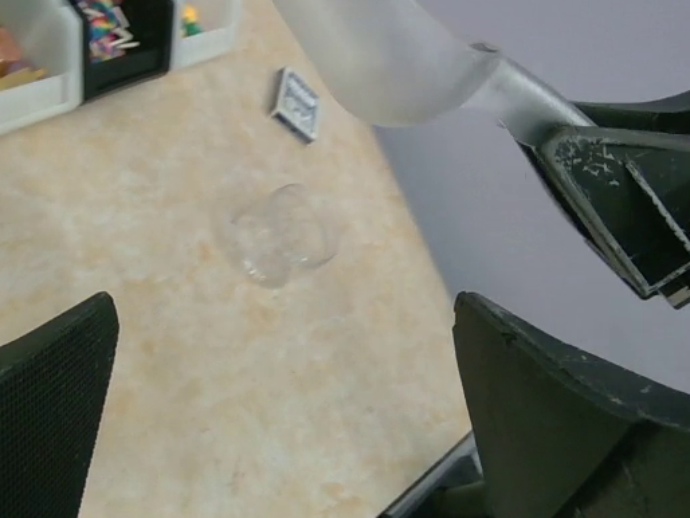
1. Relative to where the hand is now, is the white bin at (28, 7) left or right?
I'm going with left.
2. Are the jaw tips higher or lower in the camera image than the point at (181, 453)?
In the camera image, the jaw tips appear higher than the point at (181, 453).
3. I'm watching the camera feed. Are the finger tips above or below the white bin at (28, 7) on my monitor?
The finger tips appear below the white bin at (28, 7) in the picture.
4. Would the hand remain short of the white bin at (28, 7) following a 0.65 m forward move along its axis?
no
